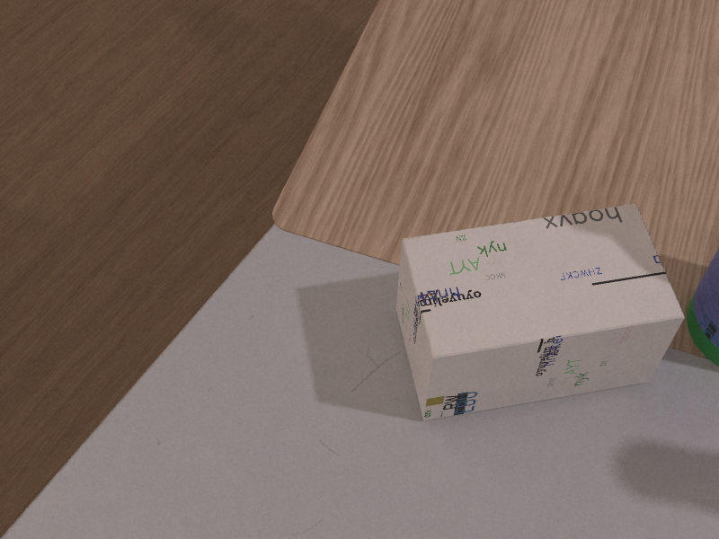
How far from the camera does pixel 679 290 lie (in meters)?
0.61

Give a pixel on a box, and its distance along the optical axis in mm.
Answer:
[533,310], 512 mm

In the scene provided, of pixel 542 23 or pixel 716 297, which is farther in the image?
pixel 542 23

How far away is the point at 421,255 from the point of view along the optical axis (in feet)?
1.74

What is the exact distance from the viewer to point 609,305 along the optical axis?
514 mm

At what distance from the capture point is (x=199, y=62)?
200.4 centimetres

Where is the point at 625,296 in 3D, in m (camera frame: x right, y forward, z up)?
(0.137, 0.517, -0.014)

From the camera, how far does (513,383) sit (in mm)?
539

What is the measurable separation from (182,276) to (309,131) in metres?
0.39

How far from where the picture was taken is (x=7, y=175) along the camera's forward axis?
6.042 ft

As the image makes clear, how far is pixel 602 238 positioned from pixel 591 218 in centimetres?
1.4

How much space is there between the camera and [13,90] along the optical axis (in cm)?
195.7

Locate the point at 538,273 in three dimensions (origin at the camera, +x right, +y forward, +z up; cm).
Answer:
(9.3, 52.5, -0.2)

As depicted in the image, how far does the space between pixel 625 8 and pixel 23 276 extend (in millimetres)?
1263

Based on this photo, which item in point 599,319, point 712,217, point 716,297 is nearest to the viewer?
point 599,319

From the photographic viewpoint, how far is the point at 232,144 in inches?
74.35

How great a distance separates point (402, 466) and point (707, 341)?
189 mm
